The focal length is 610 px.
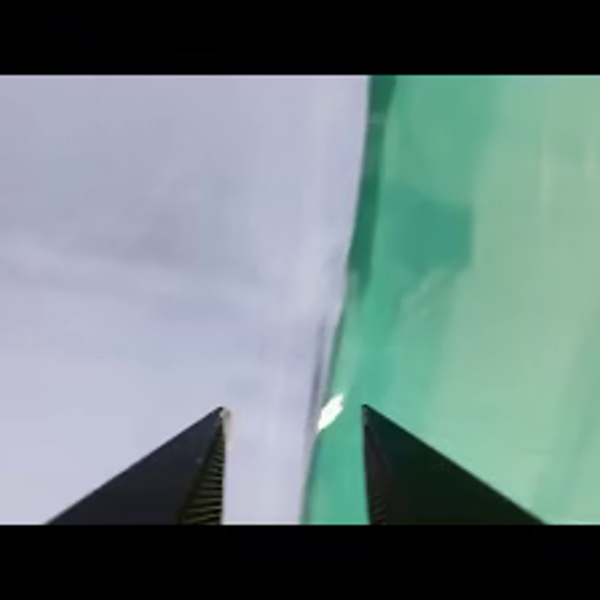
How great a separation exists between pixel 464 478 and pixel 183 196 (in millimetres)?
188

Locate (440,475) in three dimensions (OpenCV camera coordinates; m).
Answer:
(0.036, 0.029, 0.124)

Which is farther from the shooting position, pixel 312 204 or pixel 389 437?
pixel 312 204

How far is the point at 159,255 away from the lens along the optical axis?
281 mm

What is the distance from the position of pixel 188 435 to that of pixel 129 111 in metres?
0.17

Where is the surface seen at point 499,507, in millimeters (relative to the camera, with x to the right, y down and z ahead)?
(43, 31, 111)

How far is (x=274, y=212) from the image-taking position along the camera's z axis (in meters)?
0.27

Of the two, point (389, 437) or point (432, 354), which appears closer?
point (389, 437)

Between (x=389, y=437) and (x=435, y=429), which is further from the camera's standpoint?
(x=435, y=429)

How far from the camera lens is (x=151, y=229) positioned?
27.7 cm

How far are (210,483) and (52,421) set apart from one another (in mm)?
206

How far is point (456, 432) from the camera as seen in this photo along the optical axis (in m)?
0.30

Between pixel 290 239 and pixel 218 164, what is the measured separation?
0.04 m

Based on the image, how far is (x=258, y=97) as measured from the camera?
253 mm

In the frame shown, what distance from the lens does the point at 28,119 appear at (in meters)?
0.26

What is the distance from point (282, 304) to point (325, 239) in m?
0.04

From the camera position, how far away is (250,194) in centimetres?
26.7

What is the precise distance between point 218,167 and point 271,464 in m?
0.15

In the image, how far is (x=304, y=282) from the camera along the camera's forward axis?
0.916 feet

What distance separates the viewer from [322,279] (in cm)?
27.8

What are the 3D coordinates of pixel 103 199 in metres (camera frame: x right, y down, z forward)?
(-0.070, -0.060, 0.275)
